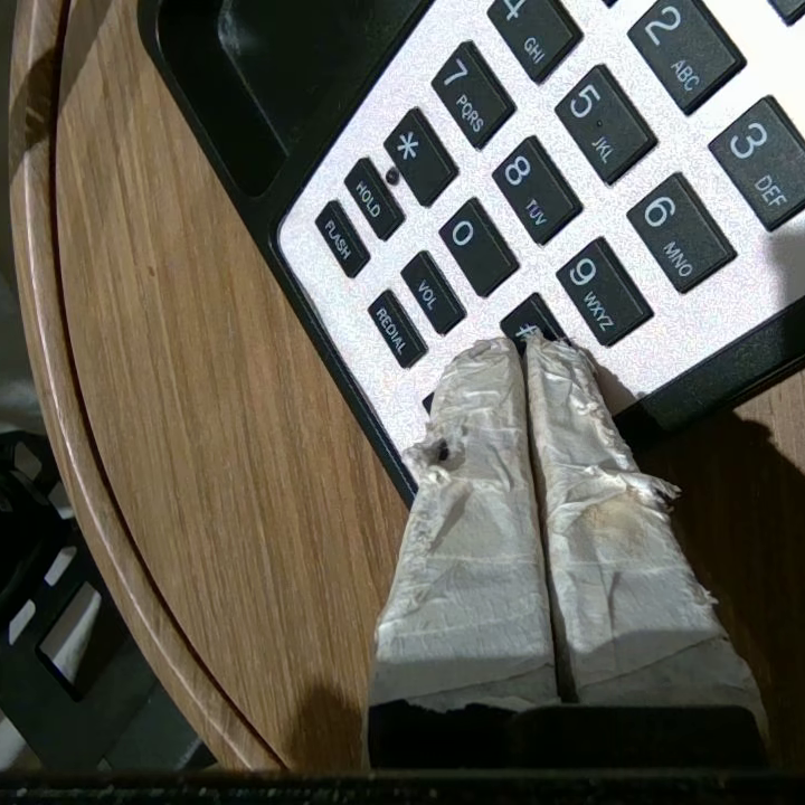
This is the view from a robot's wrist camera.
how long is the keys near (600,123)
[millimetres] 15 millimeters.
please estimate depth for the keys near (600,123)
[millimetres] 107 millimeters.
